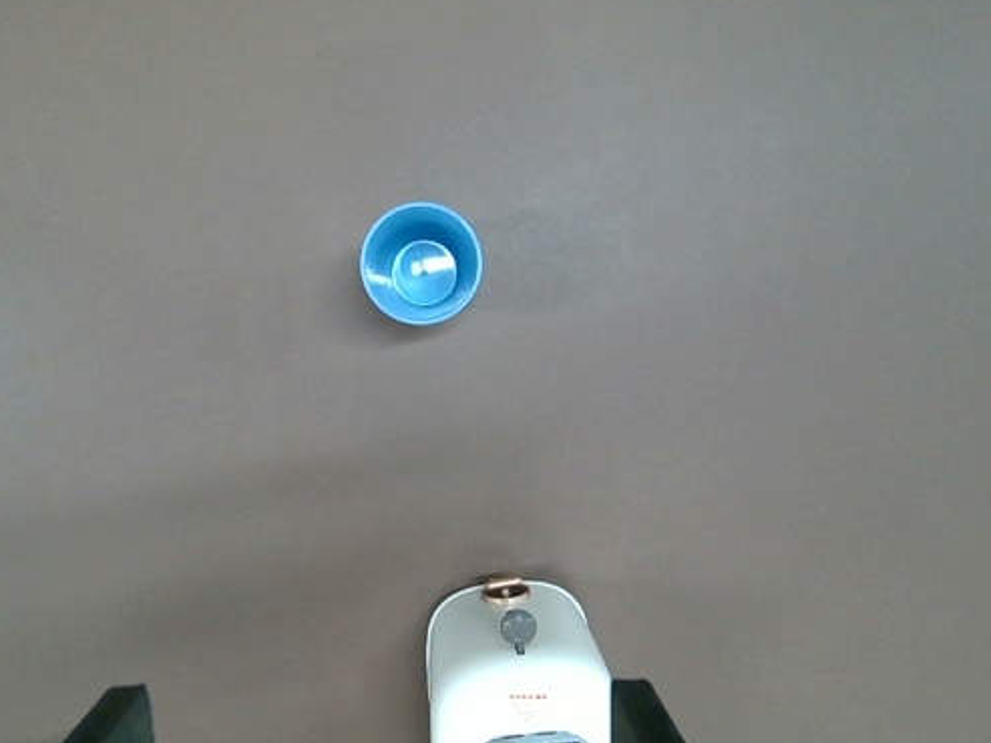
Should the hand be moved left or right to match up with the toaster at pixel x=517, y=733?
right
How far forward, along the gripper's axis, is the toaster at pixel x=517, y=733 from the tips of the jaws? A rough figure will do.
around 33 cm
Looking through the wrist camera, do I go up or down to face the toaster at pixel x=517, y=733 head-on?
down
